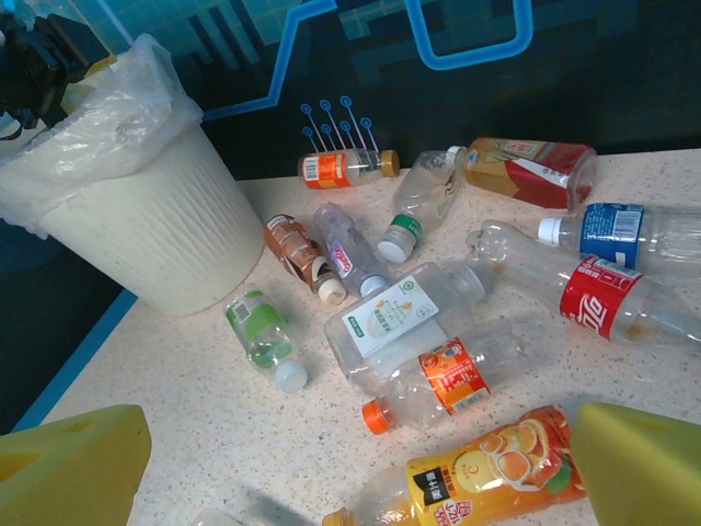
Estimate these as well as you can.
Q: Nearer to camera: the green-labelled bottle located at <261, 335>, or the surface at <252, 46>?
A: The green-labelled bottle located at <261, 335>.
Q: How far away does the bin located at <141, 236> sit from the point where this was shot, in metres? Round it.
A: 0.52 metres.
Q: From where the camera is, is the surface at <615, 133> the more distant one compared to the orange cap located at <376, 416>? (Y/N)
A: Y.
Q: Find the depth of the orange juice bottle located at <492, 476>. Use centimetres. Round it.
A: 29 centimetres.
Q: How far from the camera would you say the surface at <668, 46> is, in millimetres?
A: 429 millimetres.
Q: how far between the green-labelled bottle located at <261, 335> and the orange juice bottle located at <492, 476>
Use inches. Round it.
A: 11 inches.
